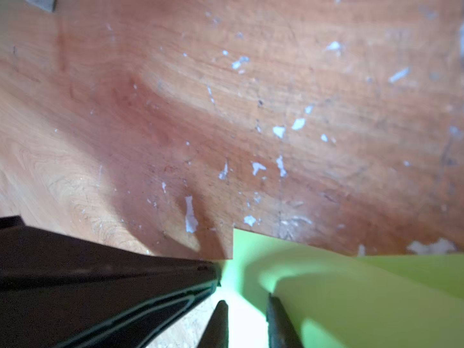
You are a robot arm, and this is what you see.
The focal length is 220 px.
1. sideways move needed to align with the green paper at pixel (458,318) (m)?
0.064 m to the right.
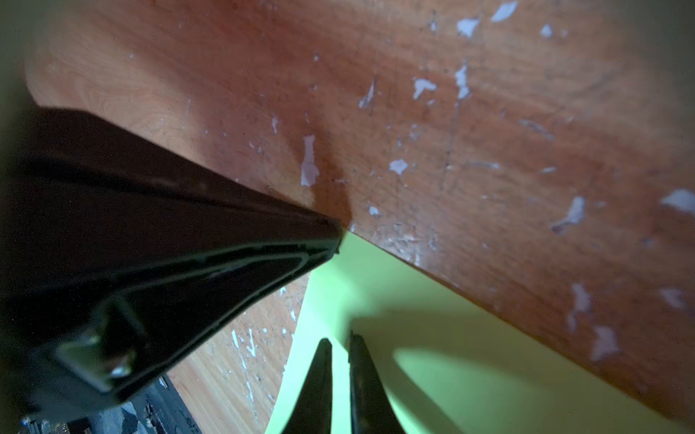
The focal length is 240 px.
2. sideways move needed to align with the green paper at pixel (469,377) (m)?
0.041 m to the right.
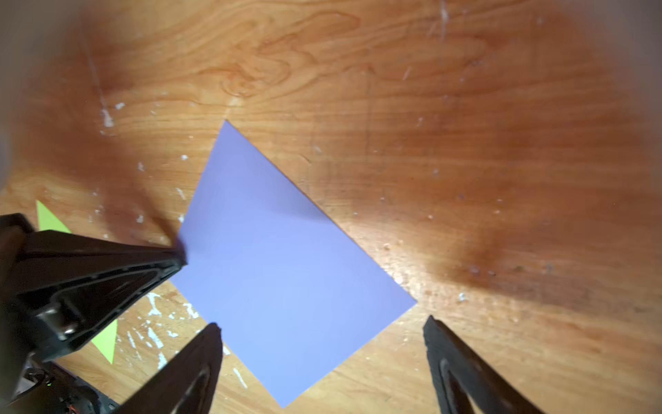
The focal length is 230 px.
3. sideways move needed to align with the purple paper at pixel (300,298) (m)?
0.016 m to the left.
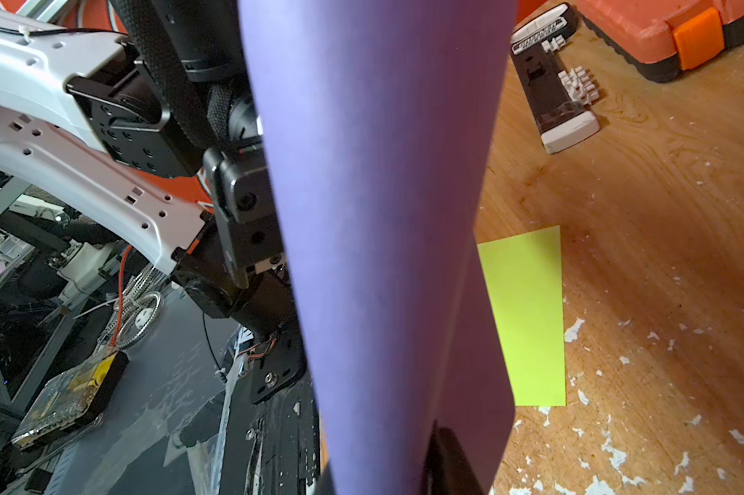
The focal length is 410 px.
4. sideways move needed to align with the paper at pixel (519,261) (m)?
0.107 m to the right.
